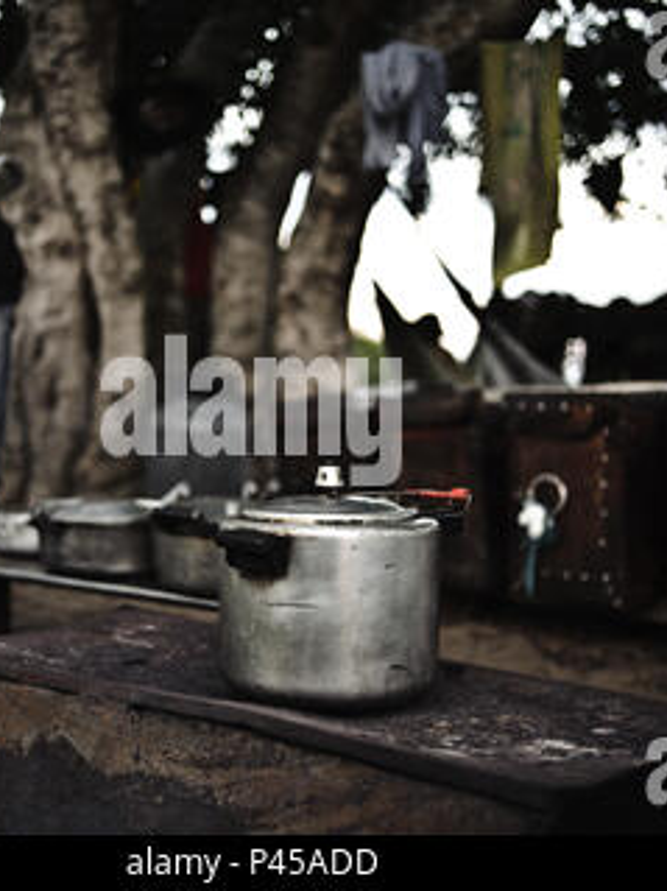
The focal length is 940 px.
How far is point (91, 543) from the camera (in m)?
2.510
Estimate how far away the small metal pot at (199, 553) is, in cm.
231.8
